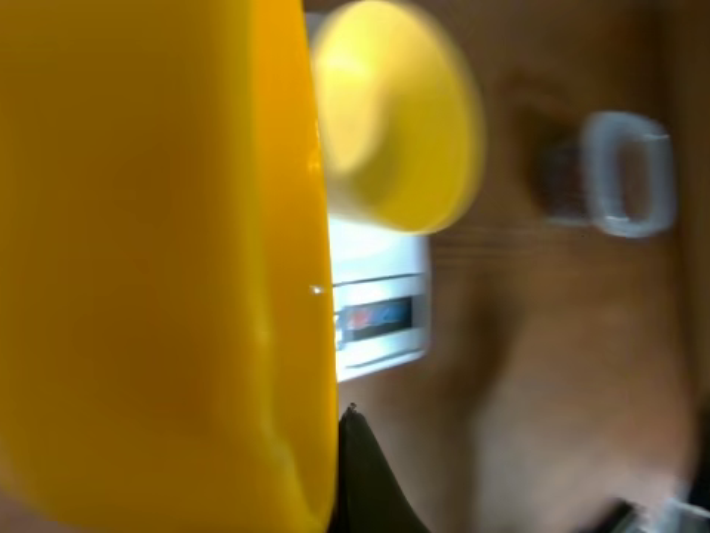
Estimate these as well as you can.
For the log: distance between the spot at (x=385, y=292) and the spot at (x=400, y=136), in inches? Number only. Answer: 4.0
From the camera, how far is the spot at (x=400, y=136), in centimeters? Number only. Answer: 30.0
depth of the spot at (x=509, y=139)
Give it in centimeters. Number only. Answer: 48.4
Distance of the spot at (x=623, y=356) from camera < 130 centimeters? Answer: yes
